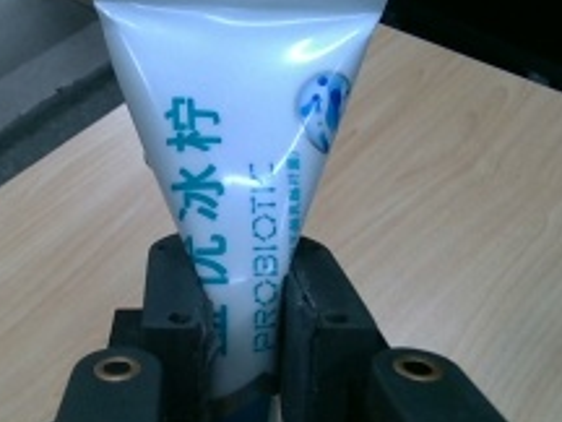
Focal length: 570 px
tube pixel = 238,131
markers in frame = false
